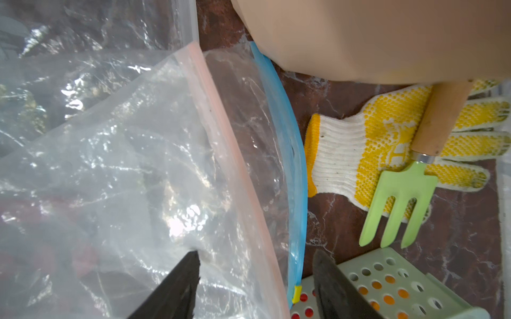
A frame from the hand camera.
To centre the yellow-dotted glove seen at (x=345, y=154), which direction would be counterproductive to pan, right or left?
a) left b) right
a)

Suppose someone nudged the yellow-dotted glove seen at (x=345, y=154) farther from the gripper. In the camera's view, would it shift left or right?
a) left b) right
b)

Reading the photo left to right like a line of English text, do you come to the green hand fork seen at (x=398, y=199) after or before the photo's centre?
a) before b) after
b)

Could a small leftward step, from the camera's view, help line the gripper up with the green hand fork seen at (x=398, y=199)?
a) yes b) no
b)

